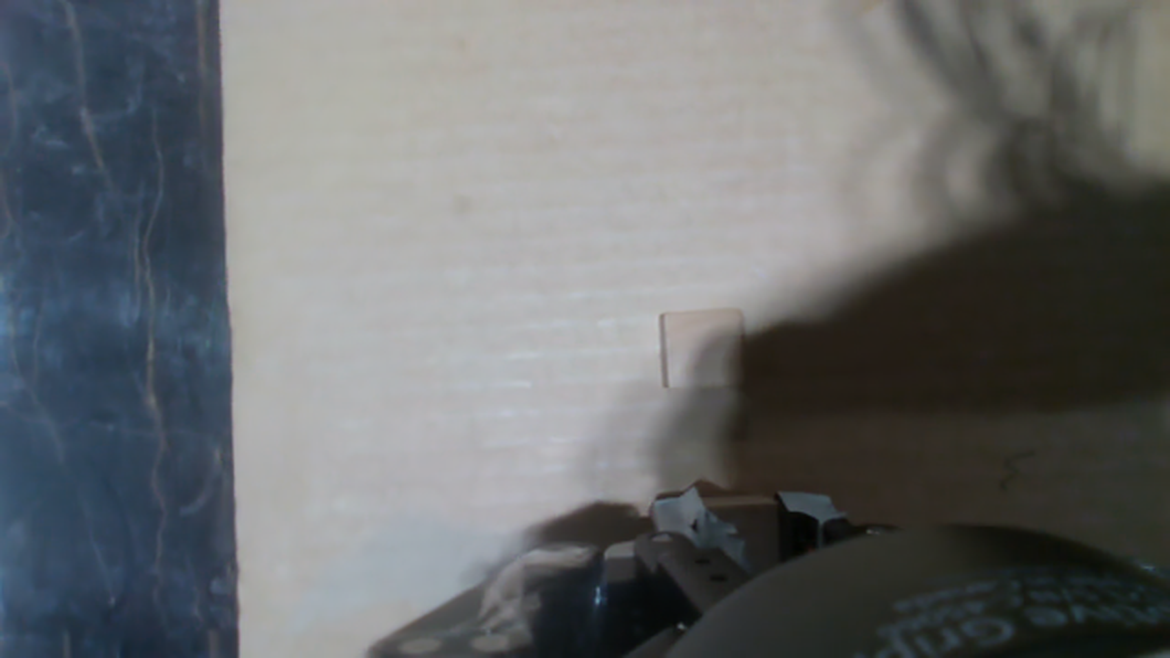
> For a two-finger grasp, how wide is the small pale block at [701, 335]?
About 2.1 centimetres
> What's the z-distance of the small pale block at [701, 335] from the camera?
About 22.1 centimetres
